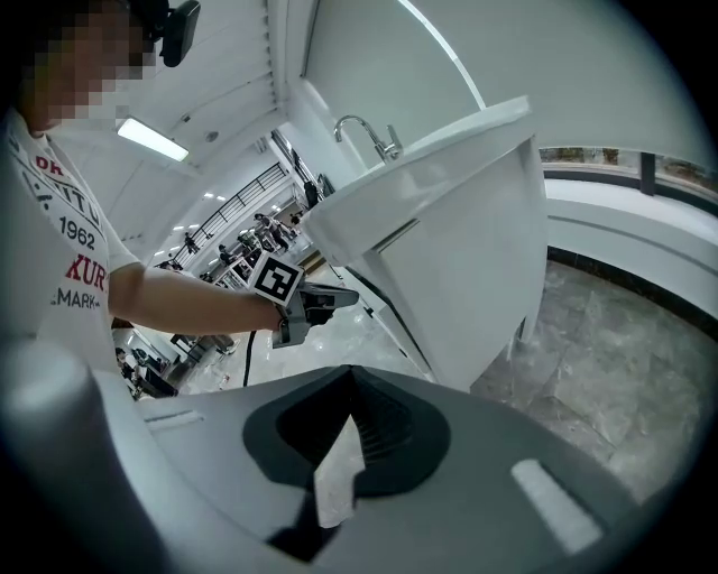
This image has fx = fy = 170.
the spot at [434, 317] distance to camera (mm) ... 192
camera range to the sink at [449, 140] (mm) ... 119
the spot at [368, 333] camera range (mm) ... 1170
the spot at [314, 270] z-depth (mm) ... 2999
